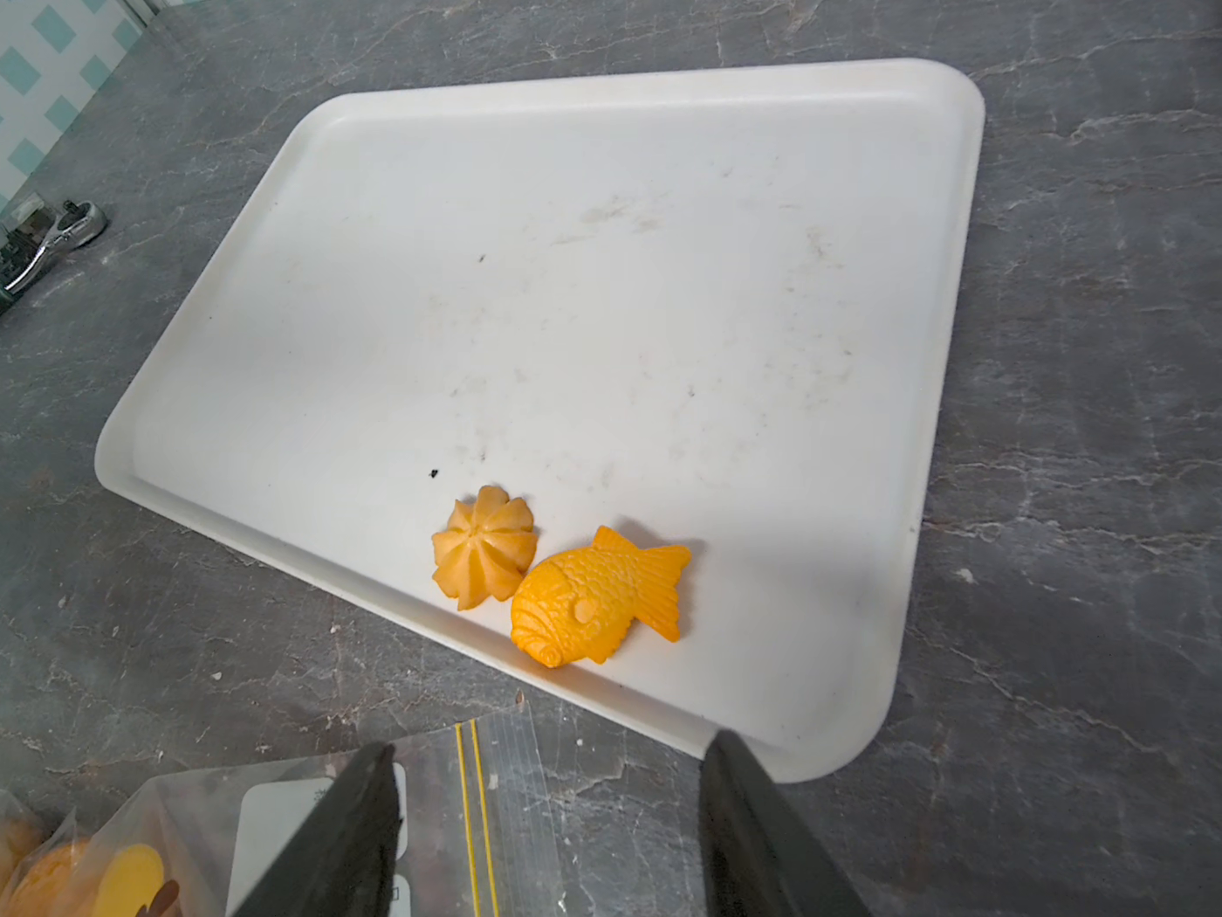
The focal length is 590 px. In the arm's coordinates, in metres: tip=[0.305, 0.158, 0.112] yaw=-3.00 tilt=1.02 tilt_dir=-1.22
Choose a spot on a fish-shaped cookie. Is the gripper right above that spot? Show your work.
Fish-shaped cookie: at (603, 584)
Spot straight below the gripper: (649, 803)
Error right in the image ≈ -0.008 m
Error up in the image ≈ 0.060 m
Image right, in the arm's axes = (cos(yaw), sin(yaw)) = (cos(-3.00), sin(-3.00)) = (-0.990, -0.141)
Image up, in the arm's axes = (-sin(yaw), cos(yaw)) = (0.141, -0.990)
Move = error right * image right + error up * image up = -0.008 * (-0.990, -0.141) + 0.060 * (0.141, -0.990) = (0.016, -0.058) m
Goal = tip + move = (0.305, 0.158) + (0.016, -0.058) = (0.321, 0.100) m
Distance to move = sqrt(0.016^2 + (-0.058)^2) = 0.060 m
Lined up (within 0.02 m)? 0.060 >= 0.02, so no
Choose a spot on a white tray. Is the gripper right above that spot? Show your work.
White tray: at (597, 293)
Spot straight below the gripper: (649, 803)
Error right in the image ≈ -0.006 m
Error up in the image ≈ 0.189 m
Image right, in the arm's axes = (cos(yaw), sin(yaw)) = (cos(-3.00), sin(-3.00)) = (-0.990, -0.141)
Image up, in the arm's axes = (-sin(yaw), cos(yaw)) = (0.141, -0.990)
Move = error right * image right + error up * image up = -0.006 * (-0.990, -0.141) + 0.189 * (0.141, -0.990) = (0.033, -0.186) m
Goal = tip + move = (0.305, 0.158) + (0.033, -0.186) = (0.338, -0.028) m
Distance to move = sqrt(0.033^2 + (-0.186)^2) = 0.189 m
Lined up (within 0.02 m)? 0.189 >= 0.02, so no
